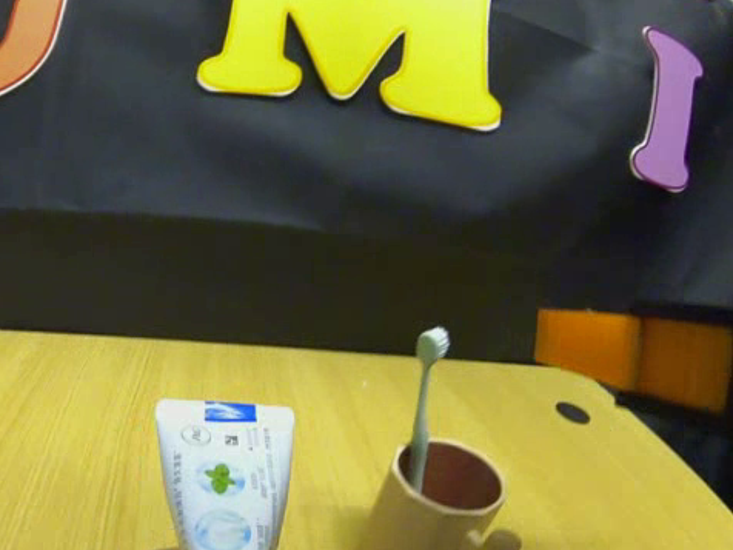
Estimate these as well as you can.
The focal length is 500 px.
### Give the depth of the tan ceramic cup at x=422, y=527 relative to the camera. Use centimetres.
approximately 22.6 centimetres

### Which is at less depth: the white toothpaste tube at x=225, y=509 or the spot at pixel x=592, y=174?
the white toothpaste tube at x=225, y=509

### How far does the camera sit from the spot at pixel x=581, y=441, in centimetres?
approximately 49.8 centimetres

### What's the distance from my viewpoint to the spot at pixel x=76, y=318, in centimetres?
approximately 48.4 centimetres

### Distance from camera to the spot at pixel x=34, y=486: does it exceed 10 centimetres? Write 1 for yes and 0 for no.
1

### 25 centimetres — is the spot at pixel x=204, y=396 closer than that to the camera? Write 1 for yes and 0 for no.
0

